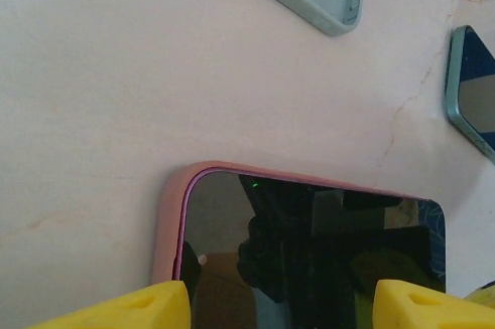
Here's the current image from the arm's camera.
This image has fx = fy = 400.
How far apart are the fingertips and the soft pink phone case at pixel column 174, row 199 in inches?

Approx. 1.7 inches.

